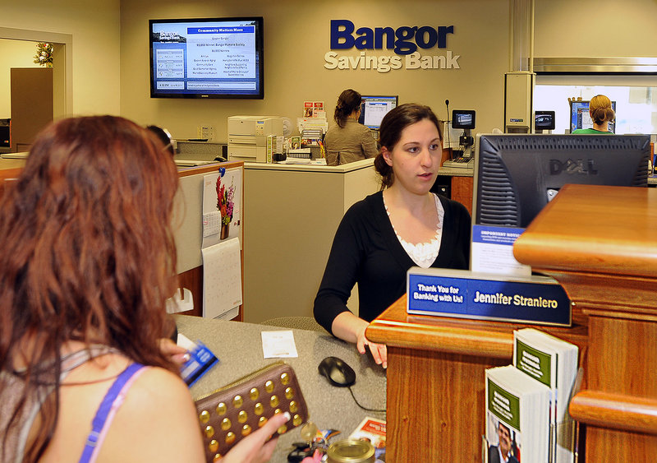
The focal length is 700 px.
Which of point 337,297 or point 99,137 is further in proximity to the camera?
point 337,297

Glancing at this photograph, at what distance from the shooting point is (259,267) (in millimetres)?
3908

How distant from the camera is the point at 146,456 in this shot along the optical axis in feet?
2.45

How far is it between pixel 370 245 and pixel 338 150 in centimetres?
454

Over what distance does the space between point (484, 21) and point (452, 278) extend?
6.94 metres

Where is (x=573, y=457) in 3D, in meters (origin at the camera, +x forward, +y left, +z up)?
(0.90, -0.31, -0.29)

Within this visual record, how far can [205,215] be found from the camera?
2498 mm

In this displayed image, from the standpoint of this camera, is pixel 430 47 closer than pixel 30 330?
No

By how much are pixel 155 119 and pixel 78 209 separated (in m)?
8.56

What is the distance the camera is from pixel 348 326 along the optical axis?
188 cm

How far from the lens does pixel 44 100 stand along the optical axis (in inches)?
329

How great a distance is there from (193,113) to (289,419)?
7845mm

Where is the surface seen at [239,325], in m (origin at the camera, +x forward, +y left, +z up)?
(2.11, 0.27, -0.28)

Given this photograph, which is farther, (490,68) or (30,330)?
(490,68)

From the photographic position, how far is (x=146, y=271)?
792mm

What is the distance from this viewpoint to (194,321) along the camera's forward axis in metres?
2.15

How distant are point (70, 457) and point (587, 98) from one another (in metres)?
7.57

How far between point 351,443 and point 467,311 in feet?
1.16

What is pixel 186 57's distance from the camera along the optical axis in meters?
8.52

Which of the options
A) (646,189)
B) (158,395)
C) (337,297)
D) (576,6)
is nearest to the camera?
(158,395)

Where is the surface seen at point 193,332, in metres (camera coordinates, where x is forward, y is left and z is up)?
(2.04, 0.39, -0.29)

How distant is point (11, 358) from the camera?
30.0 inches

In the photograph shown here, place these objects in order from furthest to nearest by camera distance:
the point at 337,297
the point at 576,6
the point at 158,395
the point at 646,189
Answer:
the point at 576,6
the point at 337,297
the point at 646,189
the point at 158,395
